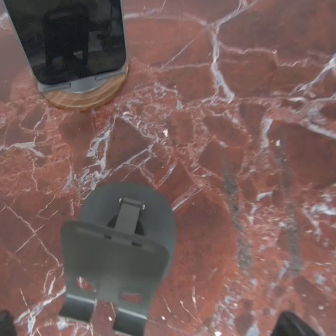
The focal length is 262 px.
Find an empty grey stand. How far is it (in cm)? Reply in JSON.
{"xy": [117, 258], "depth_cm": 14.2}
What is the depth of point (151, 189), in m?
0.226
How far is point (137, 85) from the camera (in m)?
0.250
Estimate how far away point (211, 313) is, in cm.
20.2
